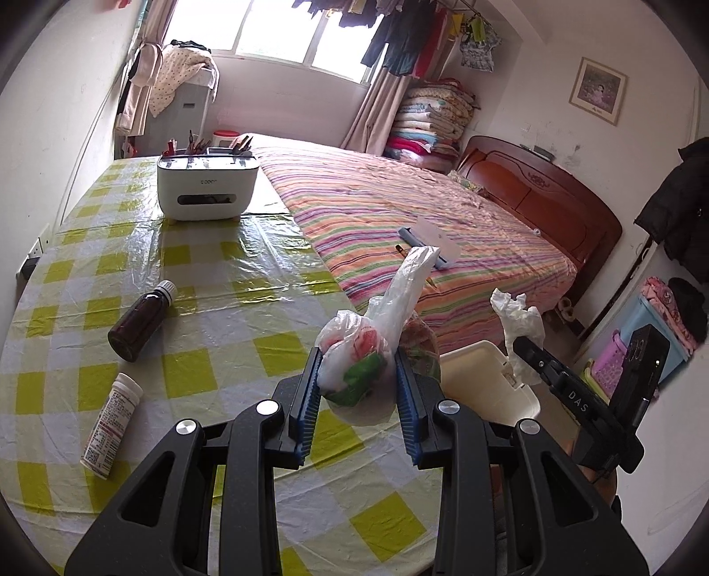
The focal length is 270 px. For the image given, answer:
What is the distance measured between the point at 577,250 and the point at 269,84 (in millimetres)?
3055

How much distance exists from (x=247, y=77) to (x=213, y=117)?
0.503 metres

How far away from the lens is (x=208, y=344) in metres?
0.278

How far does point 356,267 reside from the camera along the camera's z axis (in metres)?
0.522

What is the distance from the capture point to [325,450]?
23.0cm

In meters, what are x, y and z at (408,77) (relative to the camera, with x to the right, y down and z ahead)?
(0.568, -2.304, 2.251)

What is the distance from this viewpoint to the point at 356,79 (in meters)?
2.372

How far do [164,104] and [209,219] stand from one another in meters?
1.701

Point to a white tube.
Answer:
[113,426]

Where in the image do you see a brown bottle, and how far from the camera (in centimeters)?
(142, 321), 22.4 centimeters

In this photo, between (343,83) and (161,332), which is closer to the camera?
(161,332)

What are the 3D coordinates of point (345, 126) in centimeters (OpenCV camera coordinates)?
(-12.2, -183.6, 266.8)

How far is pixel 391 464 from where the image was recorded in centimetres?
23.6

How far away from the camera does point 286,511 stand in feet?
0.560

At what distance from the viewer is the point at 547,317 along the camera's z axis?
1.710 meters

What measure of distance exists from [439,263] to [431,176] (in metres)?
1.547

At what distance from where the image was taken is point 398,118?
2.583 meters

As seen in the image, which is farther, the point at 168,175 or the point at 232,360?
the point at 168,175

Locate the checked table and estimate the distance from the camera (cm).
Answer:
(248,284), 38.1 cm

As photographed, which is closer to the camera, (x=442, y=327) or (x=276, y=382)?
(x=276, y=382)
